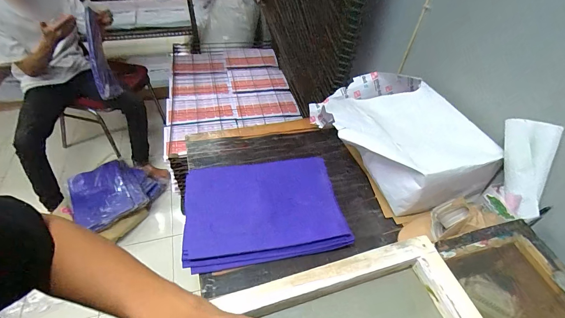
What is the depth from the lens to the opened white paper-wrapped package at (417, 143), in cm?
79.2
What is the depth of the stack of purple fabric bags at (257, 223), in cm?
72.0
